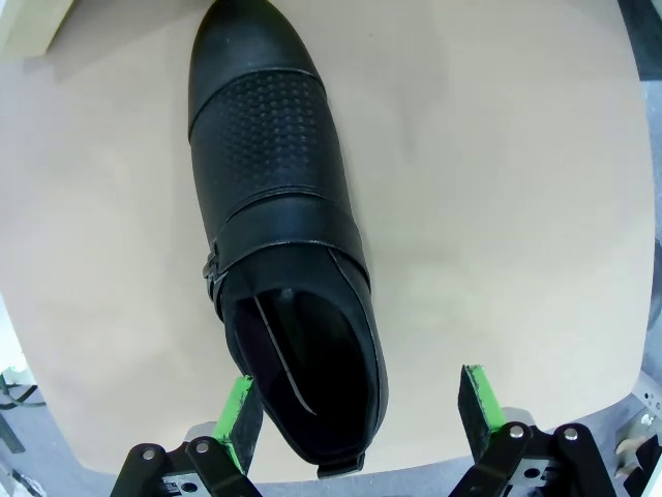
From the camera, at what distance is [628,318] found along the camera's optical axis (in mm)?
247

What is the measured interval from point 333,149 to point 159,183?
5.09 inches

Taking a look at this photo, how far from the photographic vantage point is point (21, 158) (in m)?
0.233

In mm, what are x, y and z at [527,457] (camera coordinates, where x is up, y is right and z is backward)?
(-53, 52, -80)

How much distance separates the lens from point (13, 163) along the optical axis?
234mm

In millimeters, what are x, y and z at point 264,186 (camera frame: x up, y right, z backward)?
(31, -28, -158)

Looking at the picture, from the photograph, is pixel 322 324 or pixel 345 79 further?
pixel 345 79

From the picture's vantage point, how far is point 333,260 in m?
0.149

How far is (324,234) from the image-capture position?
0.494 feet

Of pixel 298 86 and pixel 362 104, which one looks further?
pixel 362 104

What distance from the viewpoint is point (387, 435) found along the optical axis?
27.5cm

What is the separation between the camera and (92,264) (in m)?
0.252

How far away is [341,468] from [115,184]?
0.236 metres

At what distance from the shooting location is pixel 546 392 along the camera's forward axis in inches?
10.36

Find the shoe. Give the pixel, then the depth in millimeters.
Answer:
[284, 249], 144 millimeters

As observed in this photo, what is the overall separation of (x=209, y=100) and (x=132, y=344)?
198 millimetres

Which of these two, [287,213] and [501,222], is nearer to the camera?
[287,213]

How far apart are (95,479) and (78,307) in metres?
2.121
